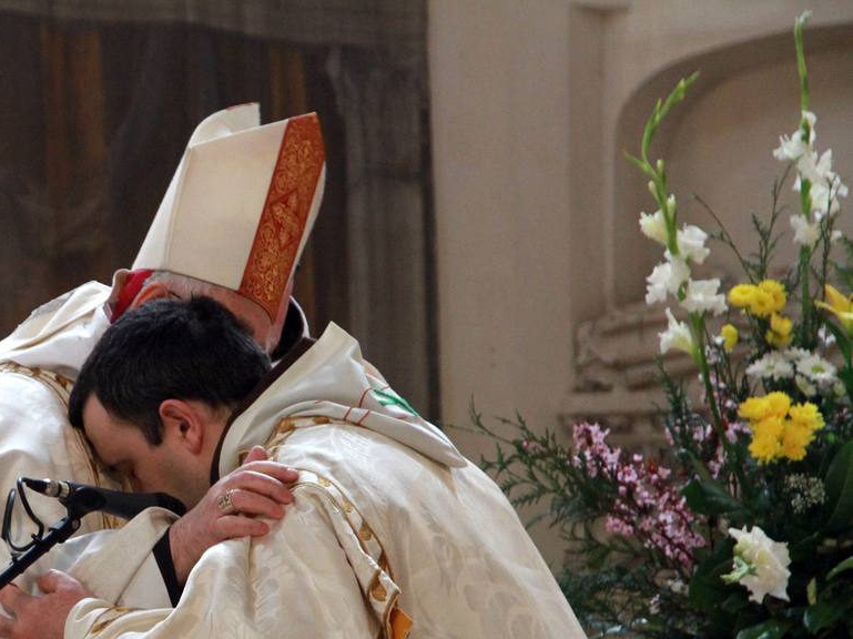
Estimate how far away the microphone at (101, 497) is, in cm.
340.4
